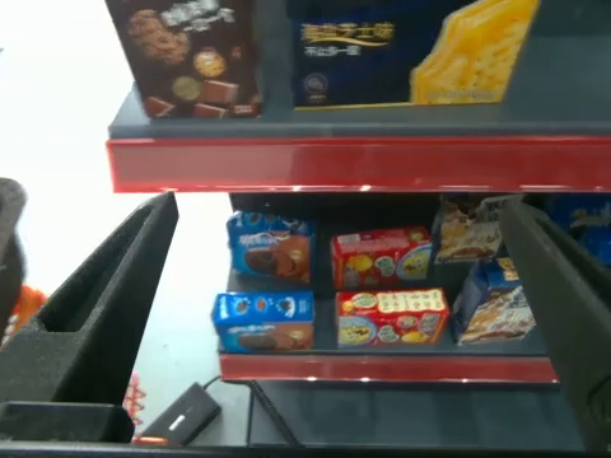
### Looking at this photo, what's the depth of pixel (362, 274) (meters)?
about 0.624 m

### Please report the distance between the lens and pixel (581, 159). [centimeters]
about 28.9 cm

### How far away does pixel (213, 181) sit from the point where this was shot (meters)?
about 0.290 m

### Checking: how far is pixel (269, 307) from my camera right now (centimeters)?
about 53.6 cm

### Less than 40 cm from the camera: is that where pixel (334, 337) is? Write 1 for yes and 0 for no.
0

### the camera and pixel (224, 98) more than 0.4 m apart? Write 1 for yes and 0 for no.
0

